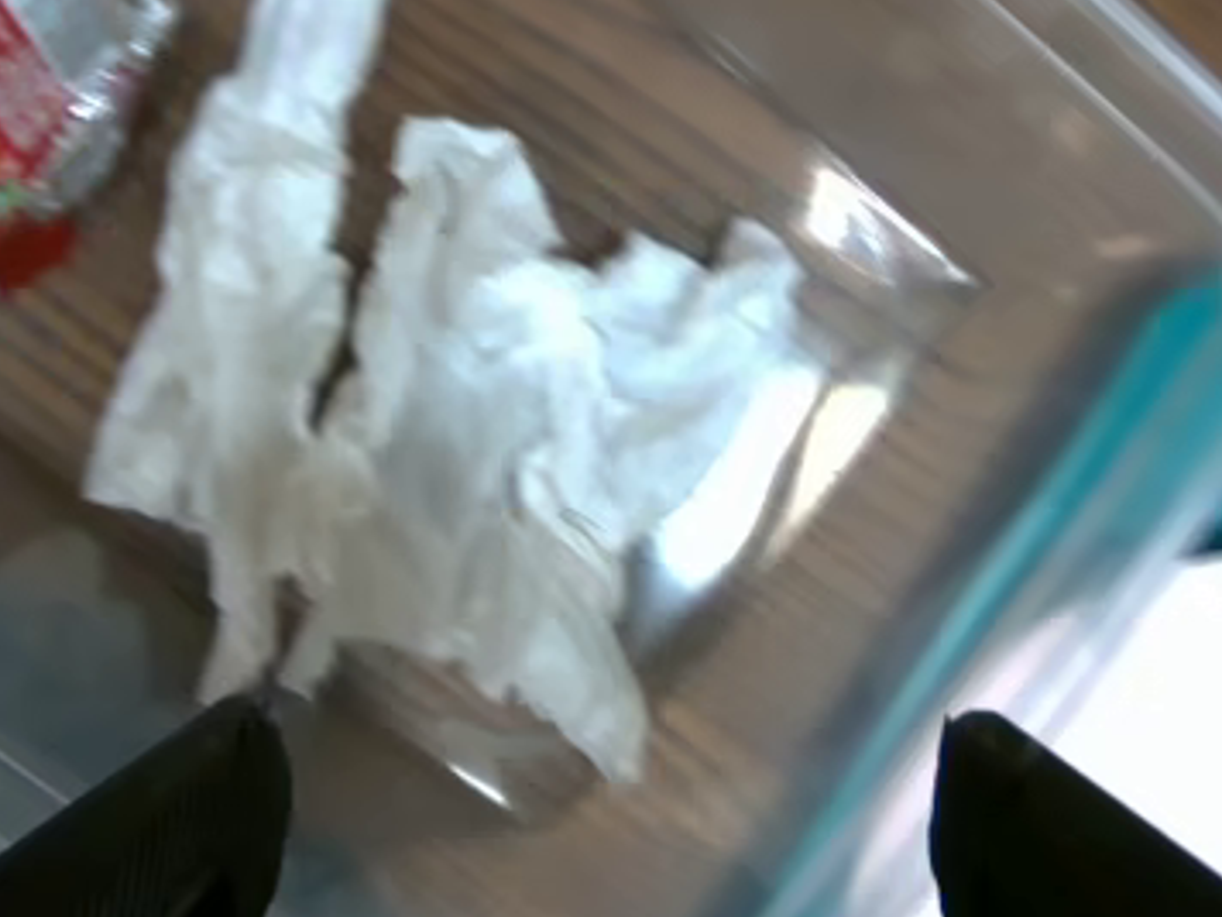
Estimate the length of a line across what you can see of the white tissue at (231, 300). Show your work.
Actual size ≈ 3.5 cm
Endpoints: (164, 288), (339, 321)
Size in the image = sqrt((339 - 164)^2 + (321 - 288)^2) = 178 px
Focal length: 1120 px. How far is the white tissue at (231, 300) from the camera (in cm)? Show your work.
Distance = focal length * actual size / size in the image = 1120 * 3.5 / 178 = 22.0 cm
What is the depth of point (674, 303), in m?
0.236
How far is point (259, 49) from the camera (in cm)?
22.6
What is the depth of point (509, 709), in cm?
24.5
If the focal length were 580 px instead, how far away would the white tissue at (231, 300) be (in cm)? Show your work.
Distance = focal length * actual size / size in the image = 580 * 3.5 / 178 = 11.4 cm
